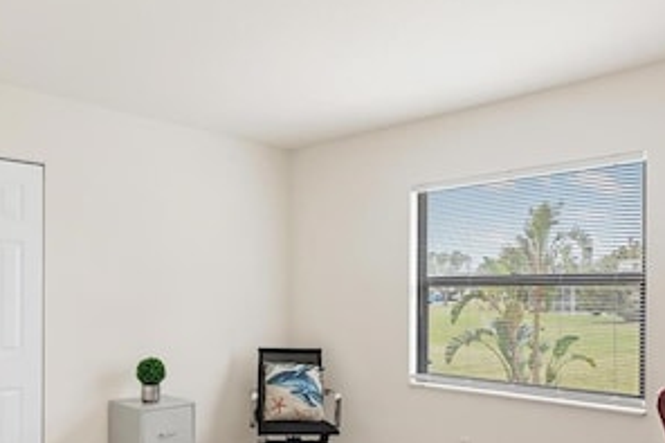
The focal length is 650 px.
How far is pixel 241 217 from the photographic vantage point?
4.84m

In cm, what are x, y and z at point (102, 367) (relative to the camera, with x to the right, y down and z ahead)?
(-144, 91, 383)

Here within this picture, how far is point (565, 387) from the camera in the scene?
376cm

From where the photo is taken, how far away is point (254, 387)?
185 inches

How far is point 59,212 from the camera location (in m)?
3.72

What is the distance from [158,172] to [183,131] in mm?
372

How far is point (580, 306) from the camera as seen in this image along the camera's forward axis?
12.3 ft

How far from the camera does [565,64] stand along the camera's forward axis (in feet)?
11.5

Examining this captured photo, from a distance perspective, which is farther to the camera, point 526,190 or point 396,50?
point 526,190

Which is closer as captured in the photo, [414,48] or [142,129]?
[414,48]

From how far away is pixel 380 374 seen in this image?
4.49 metres

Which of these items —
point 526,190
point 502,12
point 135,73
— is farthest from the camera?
point 526,190

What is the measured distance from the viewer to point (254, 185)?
496 centimetres

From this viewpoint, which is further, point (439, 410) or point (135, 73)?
point (439, 410)

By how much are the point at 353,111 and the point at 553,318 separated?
1738 millimetres

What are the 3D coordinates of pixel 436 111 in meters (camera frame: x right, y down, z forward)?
(0.63, -0.67, 4.28)

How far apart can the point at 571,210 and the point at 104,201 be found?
2768mm

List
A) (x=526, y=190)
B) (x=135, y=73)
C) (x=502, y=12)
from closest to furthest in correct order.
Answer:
(x=502, y=12) < (x=135, y=73) < (x=526, y=190)

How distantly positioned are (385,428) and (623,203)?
6.72ft

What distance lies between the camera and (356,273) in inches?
186

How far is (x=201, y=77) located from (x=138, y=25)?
0.68 metres

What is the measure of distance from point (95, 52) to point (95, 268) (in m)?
1.35

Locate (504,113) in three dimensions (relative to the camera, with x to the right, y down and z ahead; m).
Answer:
(0.99, -0.61, 4.07)
